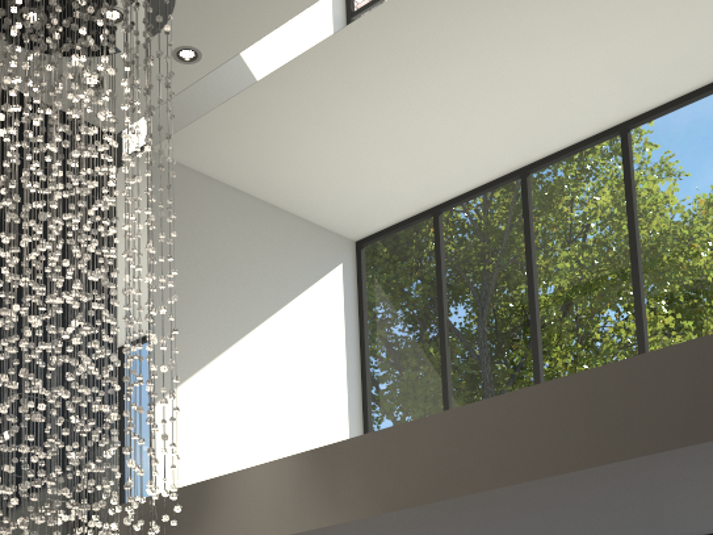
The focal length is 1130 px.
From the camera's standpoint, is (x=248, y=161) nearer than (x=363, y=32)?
No

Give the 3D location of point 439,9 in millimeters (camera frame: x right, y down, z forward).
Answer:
(501, -1515, 7640)

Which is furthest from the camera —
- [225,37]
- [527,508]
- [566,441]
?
[225,37]

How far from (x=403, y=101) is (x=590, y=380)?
3.37m

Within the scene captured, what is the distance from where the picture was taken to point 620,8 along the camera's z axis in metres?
7.73

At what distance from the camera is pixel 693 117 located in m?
8.56

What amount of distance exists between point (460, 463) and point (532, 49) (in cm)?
314

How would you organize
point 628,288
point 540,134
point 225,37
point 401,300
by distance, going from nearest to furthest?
point 225,37, point 628,288, point 540,134, point 401,300

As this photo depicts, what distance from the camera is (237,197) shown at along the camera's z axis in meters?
9.49

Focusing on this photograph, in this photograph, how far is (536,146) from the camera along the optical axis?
9180mm

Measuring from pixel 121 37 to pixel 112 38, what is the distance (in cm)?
61

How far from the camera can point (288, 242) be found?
980 centimetres

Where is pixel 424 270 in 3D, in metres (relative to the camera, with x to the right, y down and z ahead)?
(0.57, 0.04, 9.88)

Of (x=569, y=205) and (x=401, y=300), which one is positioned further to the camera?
(x=401, y=300)

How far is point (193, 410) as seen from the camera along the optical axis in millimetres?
8398

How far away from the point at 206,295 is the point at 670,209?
11.3 feet

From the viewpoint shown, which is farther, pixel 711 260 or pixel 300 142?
pixel 300 142

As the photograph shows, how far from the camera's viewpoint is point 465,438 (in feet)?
20.1

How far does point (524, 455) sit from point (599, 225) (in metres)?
3.35

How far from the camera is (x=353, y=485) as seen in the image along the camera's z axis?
6.59 m

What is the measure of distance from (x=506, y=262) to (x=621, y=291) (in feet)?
3.65

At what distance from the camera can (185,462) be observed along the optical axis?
817 cm

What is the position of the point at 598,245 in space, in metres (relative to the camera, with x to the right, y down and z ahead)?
(1.78, -0.14, 8.77)
